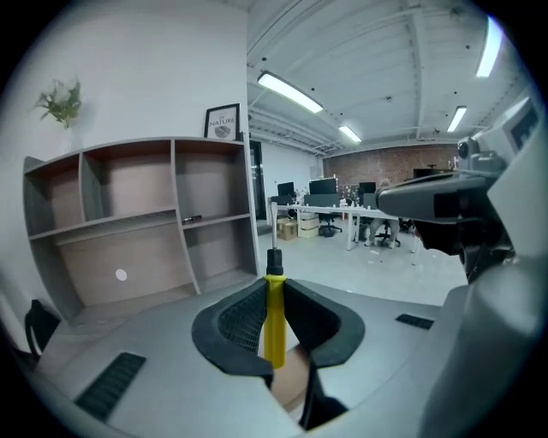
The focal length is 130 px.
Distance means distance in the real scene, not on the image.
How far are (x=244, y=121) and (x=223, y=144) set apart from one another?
26.6 cm

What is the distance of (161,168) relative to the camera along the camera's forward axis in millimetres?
381

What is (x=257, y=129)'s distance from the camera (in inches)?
120.50

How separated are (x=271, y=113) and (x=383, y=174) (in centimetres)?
399.4

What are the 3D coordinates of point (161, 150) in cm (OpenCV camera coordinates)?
(-39.1, -24.1, 34.5)

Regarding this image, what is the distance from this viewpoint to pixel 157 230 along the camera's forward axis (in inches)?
15.54

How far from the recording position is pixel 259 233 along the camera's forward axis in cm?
353.5

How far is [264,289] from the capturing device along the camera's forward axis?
0.096 meters

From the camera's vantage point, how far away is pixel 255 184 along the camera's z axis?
3.690 m

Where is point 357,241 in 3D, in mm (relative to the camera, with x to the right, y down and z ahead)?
(1802, 484, 2434)

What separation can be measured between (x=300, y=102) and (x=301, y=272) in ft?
8.149

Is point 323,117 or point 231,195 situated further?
point 323,117

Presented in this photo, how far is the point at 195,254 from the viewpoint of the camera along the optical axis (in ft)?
1.621

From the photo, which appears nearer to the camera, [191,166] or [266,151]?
[191,166]

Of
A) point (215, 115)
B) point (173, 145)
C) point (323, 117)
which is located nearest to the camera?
point (173, 145)

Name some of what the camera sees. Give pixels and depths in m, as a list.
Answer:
- screwdriver [274, 317]: 0.094 m

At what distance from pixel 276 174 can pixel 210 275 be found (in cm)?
381.7

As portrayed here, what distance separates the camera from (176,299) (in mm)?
375
